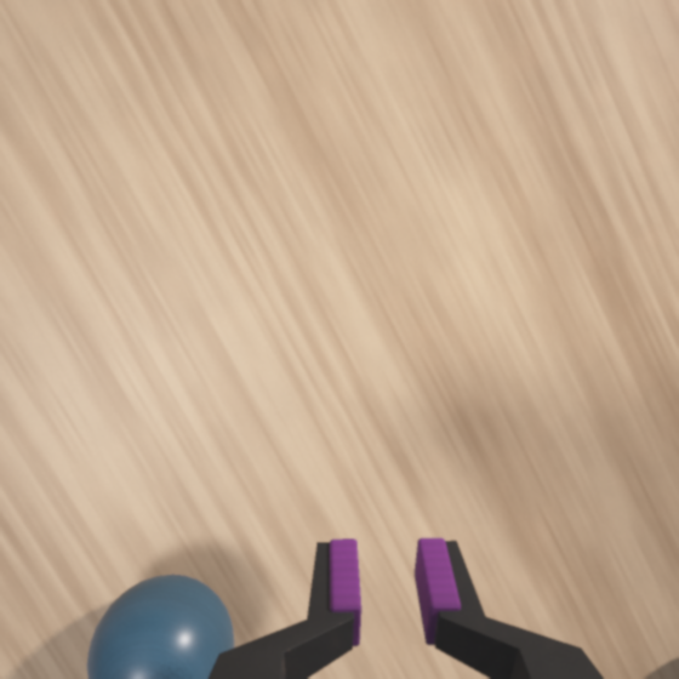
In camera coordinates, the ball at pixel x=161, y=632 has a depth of 20 centimetres.
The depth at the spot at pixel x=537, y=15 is 23 centimetres.
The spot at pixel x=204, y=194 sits 23 centimetres from the camera.
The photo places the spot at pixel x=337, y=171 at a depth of 24 centimetres.
